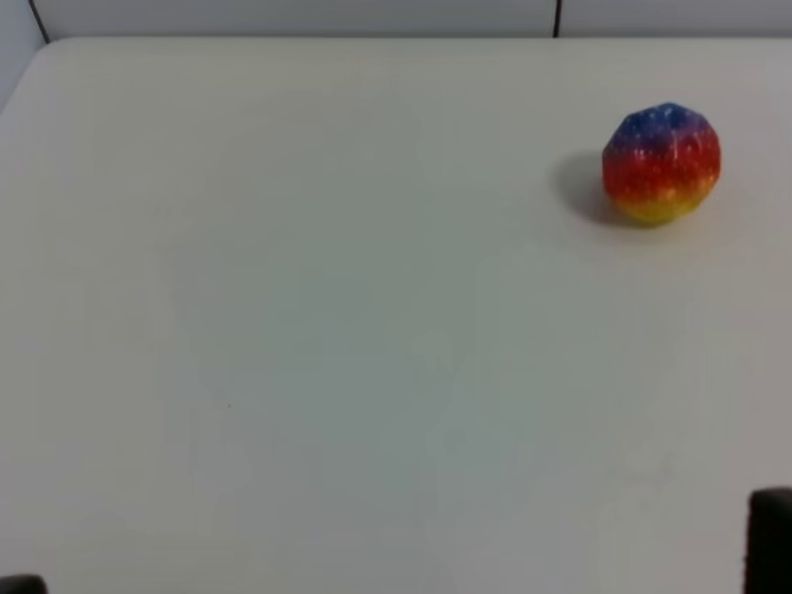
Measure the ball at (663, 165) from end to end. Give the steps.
Actual span: about 6.8 cm
Edges: (615, 133), (708, 194)
Span in pixels = sqrt((708 - 615)^2 + (194 - 133)^2) = 111 px
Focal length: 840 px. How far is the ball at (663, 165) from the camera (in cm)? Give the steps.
Distance = focal length * actual span / span in pixels = 840 * 6.8 / 111 = 51.5 cm
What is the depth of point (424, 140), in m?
0.610
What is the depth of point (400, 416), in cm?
45.0
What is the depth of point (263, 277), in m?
0.519
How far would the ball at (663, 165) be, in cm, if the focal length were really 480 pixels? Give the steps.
Distance = focal length * actual span / span in pixels = 480 * 6.8 / 111 = 29.4 cm
